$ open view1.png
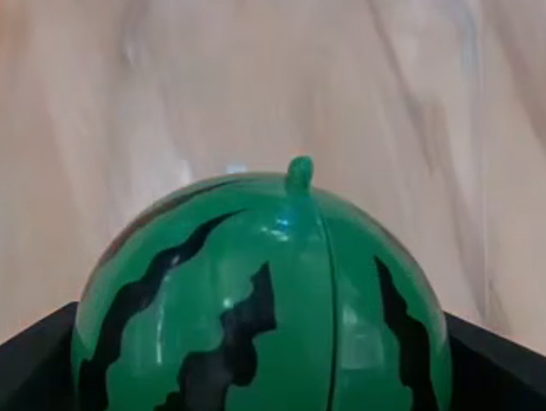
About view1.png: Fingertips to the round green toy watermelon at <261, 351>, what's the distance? 3.8 cm
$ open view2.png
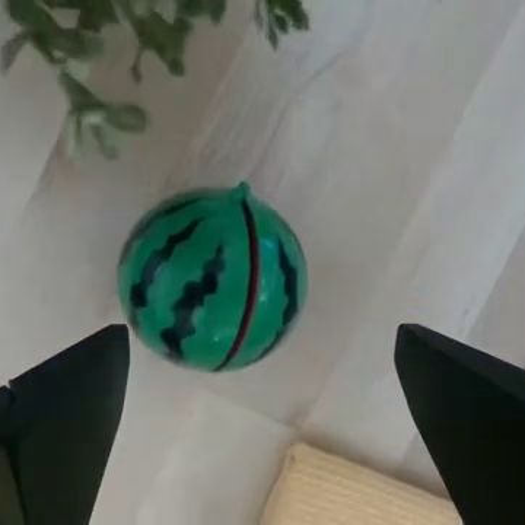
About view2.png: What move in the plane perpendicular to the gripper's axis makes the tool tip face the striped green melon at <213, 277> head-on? 1.3 cm left and 0.6 cm up
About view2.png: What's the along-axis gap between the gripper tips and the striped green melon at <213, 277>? 3.0 cm
